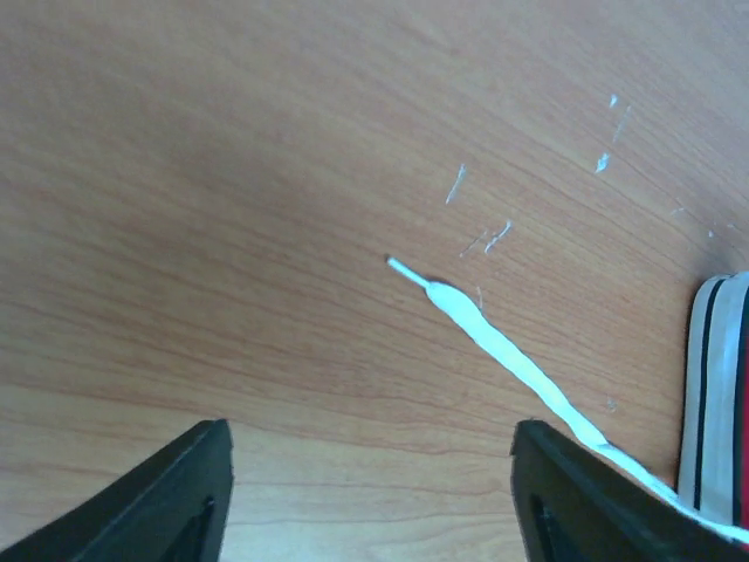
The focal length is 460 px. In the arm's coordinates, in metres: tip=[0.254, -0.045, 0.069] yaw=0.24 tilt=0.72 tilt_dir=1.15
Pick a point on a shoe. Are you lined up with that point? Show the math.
Shoe: at (714, 467)
Going straight down, the gripper lands at: (286, 408)
Offset right in the picture ≈ 0.212 m
Offset up in the picture ≈ -0.043 m
Picture right, in the arm's axes = (cos(yaw), sin(yaw)) = (cos(0.24), sin(0.24)) = (0.971, 0.238)
Picture up, in the arm's axes = (-sin(yaw), cos(yaw)) = (-0.238, 0.971)
Move = offset right * picture right + offset up * picture up = 0.212 * (0.971, 0.238) + (-0.043) * (-0.238, 0.971) = (0.216, 0.009) m
Goal = tip + move = (0.254, -0.045) + (0.216, 0.009) = (0.470, -0.036) m
Length of the move = sqrt(0.216^2 + 0.009^2) = 0.216 m
Lined up (within 0.02 m)? 0.216 >= 0.02, so no
